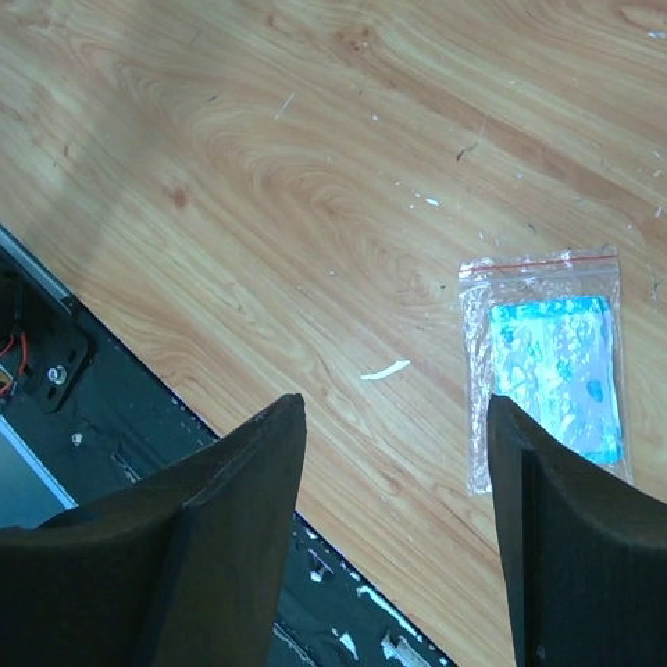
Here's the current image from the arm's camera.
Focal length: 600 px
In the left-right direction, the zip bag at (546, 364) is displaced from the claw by 7.6cm right.
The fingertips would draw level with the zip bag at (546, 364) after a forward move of 11.6cm.
